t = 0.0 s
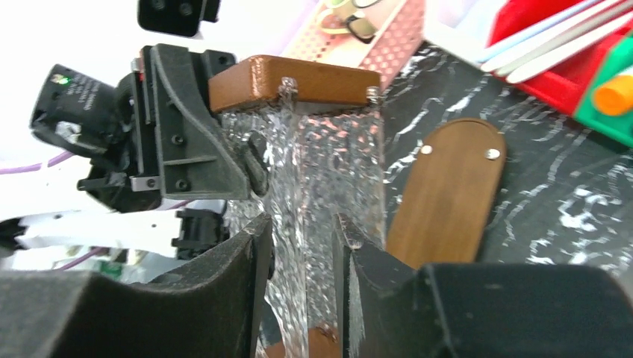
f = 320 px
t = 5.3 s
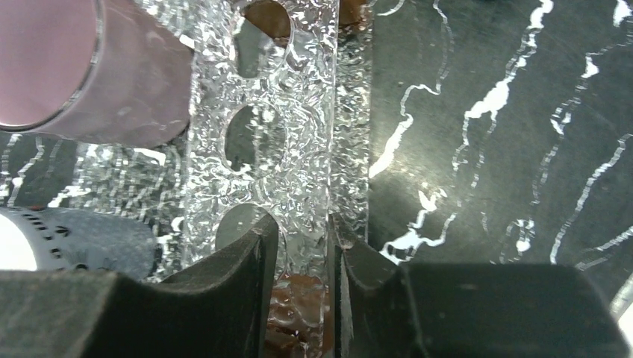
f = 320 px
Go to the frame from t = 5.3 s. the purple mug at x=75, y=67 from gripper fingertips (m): 0.118
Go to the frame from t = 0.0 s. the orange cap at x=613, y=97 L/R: right
